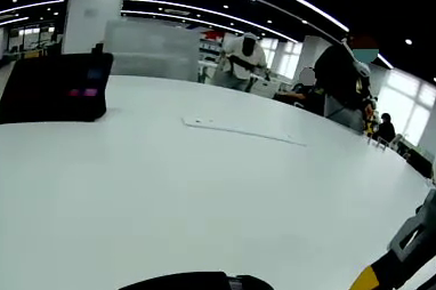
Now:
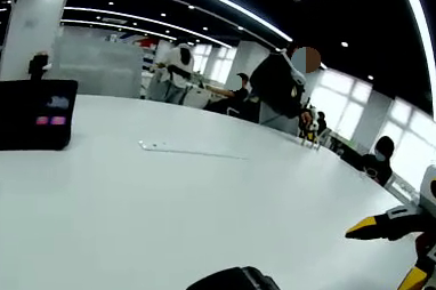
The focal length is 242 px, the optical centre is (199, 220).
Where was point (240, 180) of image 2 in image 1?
[291, 165]
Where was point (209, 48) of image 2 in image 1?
[275, 42]
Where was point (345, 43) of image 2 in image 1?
[408, 41]
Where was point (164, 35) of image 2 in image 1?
[229, 28]
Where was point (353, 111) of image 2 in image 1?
[419, 115]
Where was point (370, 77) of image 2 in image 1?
[435, 79]
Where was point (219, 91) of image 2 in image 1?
[286, 86]
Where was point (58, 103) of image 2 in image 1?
[94, 76]
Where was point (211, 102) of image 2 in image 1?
[278, 95]
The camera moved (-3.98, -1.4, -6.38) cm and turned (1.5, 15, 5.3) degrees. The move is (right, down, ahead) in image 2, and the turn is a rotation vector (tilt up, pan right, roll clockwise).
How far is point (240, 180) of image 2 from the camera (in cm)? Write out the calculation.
Same point in image 1: (291, 165)
Lens distortion: too large to triangulate
Depth ≈ 50.3 cm
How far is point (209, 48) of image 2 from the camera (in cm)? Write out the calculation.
Same point in image 1: (275, 42)
Lens distortion: too large to triangulate
Depth ≈ 554.0 cm
